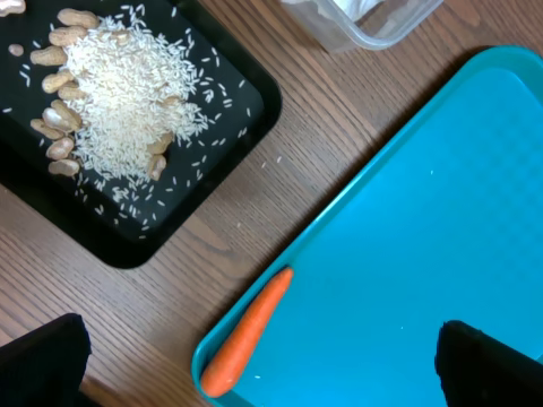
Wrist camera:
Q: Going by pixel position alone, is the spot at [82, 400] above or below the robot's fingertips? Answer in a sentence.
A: In the picture, the spot at [82, 400] is below the robot's fingertips.
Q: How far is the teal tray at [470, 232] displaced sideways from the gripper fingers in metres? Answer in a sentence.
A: In the left-right direction, the teal tray at [470, 232] is displaced from the claw by 0.193 m right.
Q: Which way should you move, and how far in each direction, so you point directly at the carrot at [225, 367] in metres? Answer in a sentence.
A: Getting the TCP in line with the carrot at [225, 367] takes 0.033 m left and 0.199 m down.
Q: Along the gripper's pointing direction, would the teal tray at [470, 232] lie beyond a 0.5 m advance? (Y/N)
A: N
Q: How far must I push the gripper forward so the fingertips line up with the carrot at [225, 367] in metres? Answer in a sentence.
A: Looking down the gripper's axis, the fingertips are behind the carrot at [225, 367] by 0.155 m.
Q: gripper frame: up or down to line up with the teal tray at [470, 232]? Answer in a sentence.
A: To aim directly at the teal tray at [470, 232], the end effector must shift, in its own frame, down.
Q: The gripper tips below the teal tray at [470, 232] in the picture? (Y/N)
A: Y.
